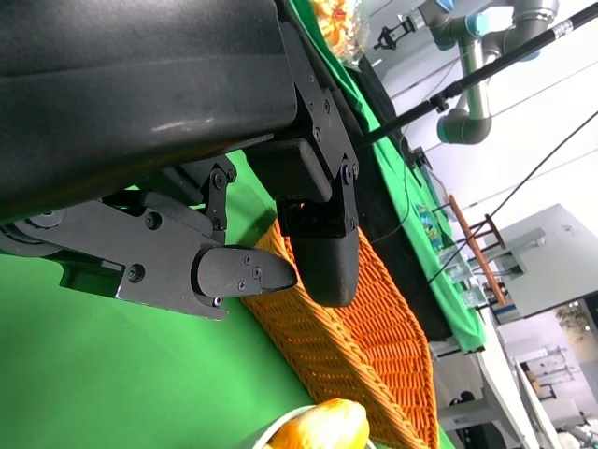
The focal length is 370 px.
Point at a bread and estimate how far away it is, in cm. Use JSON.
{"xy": [322, 429], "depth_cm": 19.3}
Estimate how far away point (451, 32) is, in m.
1.173
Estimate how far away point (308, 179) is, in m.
0.121
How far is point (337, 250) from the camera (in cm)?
13.7
